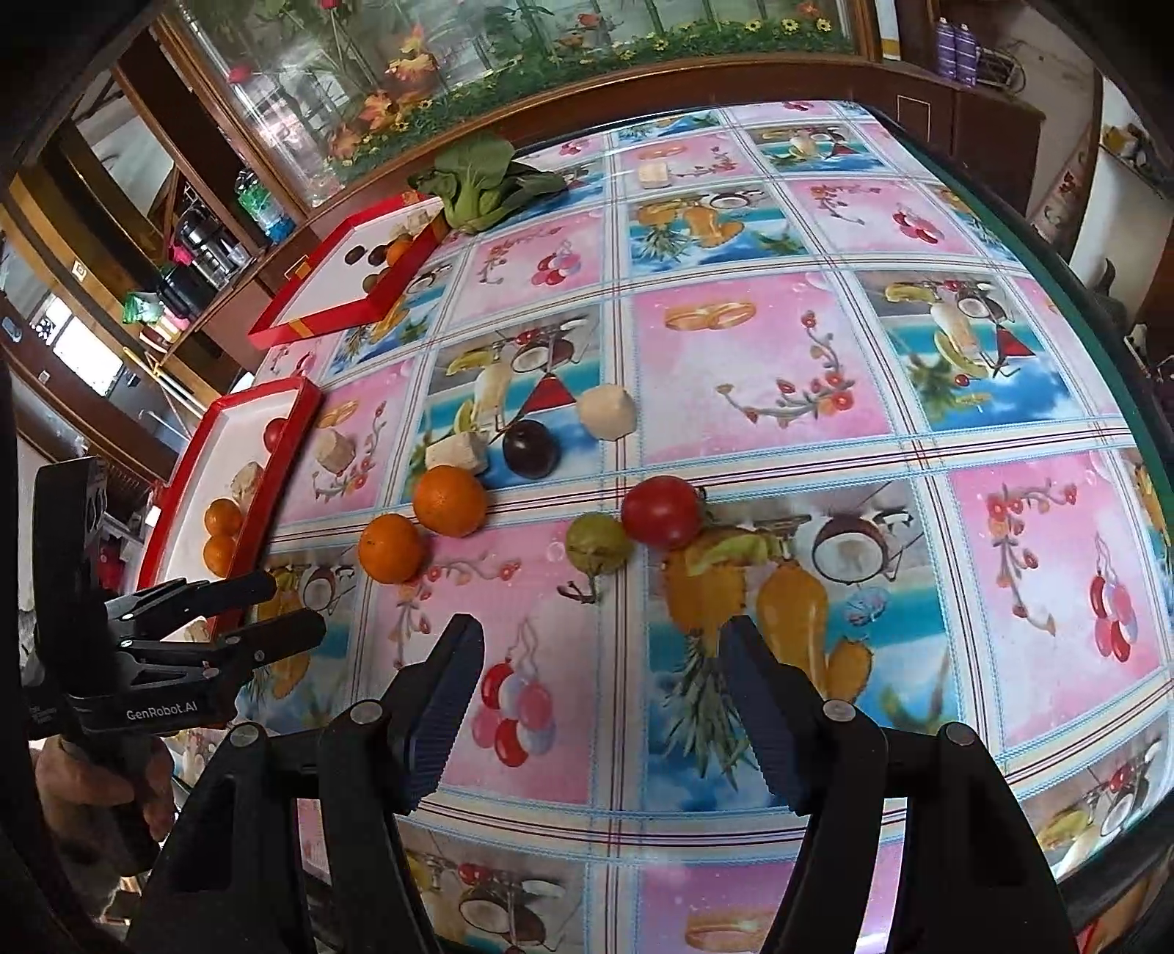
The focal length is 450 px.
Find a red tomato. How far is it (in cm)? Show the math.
Pixel: (662, 508)
Opposite edges: (621, 512), (702, 512)
Apparent span = 702 - 621 = 81 px
Actual span ~ 3.2 cm
Distance from the camera = focal length * actual span / apparent span = 450 * 3.2 / 81 = 17.8 cm
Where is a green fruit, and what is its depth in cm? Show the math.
Pixel: (596, 541)
Opposite edges: (579, 516), (613, 572)
Apparent span = sqrt((613 - 579)**2 + (572 - 516)**2) = 66 px
Actual span ~ 2.6 cm
Distance from the camera = focal length * actual span / apparent span = 450 * 2.6 / 66 = 17.7 cm
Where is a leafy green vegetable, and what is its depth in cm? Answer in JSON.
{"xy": [478, 180], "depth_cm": 34.2}
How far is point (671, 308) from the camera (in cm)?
25.4
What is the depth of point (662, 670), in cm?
16.7
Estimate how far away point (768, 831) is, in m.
0.122
